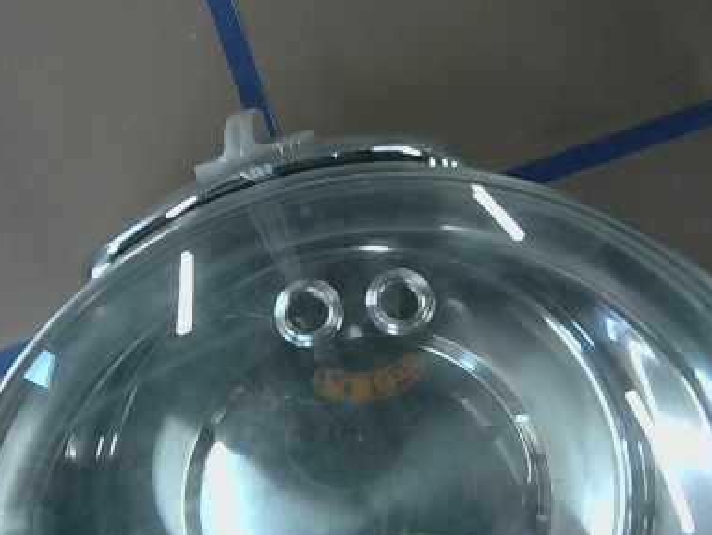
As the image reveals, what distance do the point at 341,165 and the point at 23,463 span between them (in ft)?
0.367

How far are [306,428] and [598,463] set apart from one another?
0.293 feet

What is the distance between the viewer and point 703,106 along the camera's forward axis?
0.354 metres

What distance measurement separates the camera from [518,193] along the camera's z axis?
0.719 ft

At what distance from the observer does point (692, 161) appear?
14.00 inches

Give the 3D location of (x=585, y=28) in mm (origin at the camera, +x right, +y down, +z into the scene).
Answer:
(92, -96, 349)

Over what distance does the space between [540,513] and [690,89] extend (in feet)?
0.615

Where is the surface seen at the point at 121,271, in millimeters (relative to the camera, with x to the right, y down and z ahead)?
(-60, 1, 215)

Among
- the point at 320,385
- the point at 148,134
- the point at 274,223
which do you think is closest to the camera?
the point at 274,223

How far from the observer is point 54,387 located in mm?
214

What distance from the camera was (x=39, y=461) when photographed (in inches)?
8.58

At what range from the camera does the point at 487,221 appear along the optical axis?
0.224m

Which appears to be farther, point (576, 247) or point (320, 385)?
point (320, 385)

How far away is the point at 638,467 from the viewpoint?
25.5cm

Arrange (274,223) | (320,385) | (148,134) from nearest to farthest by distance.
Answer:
(274,223) → (320,385) → (148,134)

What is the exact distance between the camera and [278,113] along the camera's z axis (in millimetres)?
343

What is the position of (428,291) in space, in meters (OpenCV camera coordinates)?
(0.020, 0.007, 0.244)

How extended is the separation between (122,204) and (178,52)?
6.4 cm

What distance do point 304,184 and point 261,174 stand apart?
0.041 ft

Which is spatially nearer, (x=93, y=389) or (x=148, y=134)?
(x=93, y=389)

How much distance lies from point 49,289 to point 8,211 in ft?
0.114

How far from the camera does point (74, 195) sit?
1.116 ft
